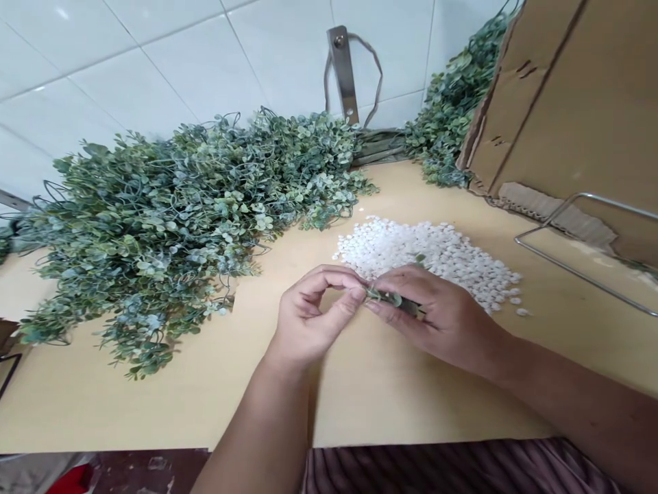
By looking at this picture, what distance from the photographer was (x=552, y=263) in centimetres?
25.7

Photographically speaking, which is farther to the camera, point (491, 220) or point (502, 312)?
point (491, 220)

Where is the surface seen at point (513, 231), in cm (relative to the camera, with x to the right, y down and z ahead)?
(24.6, -2.7, 29.9)

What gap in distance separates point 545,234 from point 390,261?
0.201 m

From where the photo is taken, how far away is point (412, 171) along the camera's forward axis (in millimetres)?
445

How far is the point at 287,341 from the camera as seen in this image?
16.8 cm

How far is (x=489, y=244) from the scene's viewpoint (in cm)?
29.0

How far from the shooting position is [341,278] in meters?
0.181

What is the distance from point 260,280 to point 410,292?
0.240 meters

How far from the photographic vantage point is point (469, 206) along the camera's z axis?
1.148ft

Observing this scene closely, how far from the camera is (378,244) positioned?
316mm

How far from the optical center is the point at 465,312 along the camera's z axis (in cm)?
15.0

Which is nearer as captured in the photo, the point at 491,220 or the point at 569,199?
the point at 569,199

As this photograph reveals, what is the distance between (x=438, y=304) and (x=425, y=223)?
0.218 metres

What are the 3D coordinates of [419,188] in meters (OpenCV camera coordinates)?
(0.165, -0.142, 0.404)

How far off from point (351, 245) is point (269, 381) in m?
0.236

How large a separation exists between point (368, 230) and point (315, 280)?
0.201m

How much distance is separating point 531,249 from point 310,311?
291mm

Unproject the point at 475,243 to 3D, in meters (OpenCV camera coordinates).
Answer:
(0.194, -0.005, 0.294)

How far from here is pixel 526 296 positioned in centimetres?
24.1
